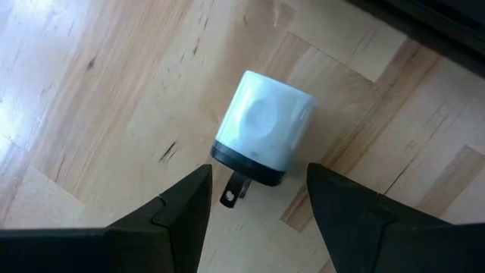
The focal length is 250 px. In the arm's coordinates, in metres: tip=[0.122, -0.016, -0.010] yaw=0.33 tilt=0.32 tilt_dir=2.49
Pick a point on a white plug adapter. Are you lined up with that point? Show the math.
White plug adapter: pixel (261, 130)
Going straight down, the gripper lands at: (265, 176)
Offset right in the image ~ 0.000 m
Offset up in the image ~ 0.022 m
Image right, in the arm's axes = (cos(yaw), sin(yaw)) = (cos(0.33), sin(0.33)) = (0.946, 0.324)
Image up, in the arm's axes = (-sin(yaw), cos(yaw)) = (-0.324, 0.946)
Move = offset right * image right + offset up * image up = 0.000 * (0.946, 0.324) + 0.022 * (-0.324, 0.946) = (-0.007, 0.021) m
Goal = tip + move = (0.122, -0.016) + (-0.007, 0.021) = (0.115, 0.005) m
Length of the move = sqrt((-0.007)**2 + 0.021**2) = 0.022 m
Lined up (within 0.02 m)? 0.022 >= 0.02, so no
